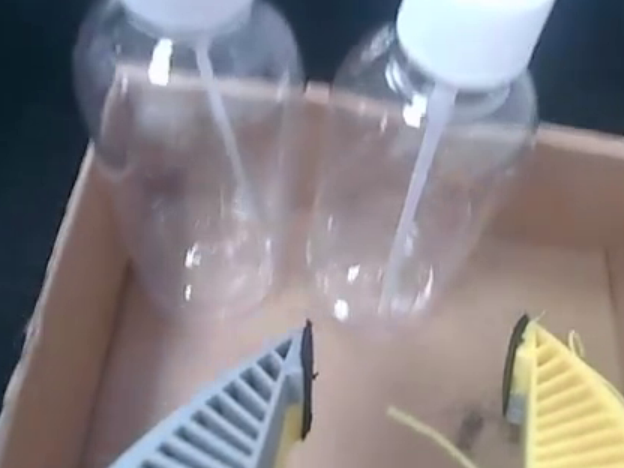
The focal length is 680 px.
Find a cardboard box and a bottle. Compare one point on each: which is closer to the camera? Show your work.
Cardboard box: at (605, 245), depth ≈ 23.1 cm
Bottle: at (188, 74), depth ≈ 11.2 cm
Compare the depths: 11.2 < 23.1
Closer to the camera: bottle
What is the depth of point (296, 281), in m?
0.208
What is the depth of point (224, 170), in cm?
13.3
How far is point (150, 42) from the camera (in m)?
0.109
